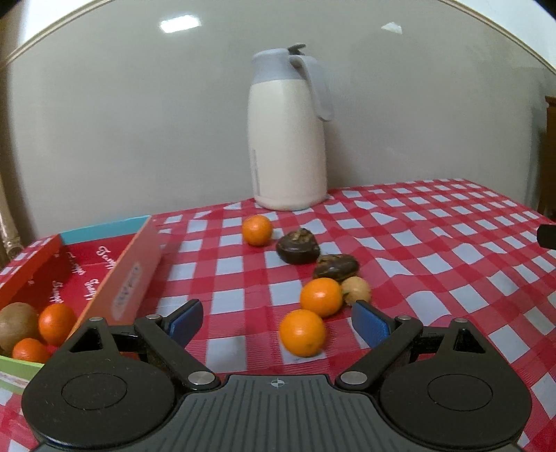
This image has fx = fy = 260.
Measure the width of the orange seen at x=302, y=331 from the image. 1.2 inches.
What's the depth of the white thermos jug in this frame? 13.4 inches.
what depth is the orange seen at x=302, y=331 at 6.2 inches.
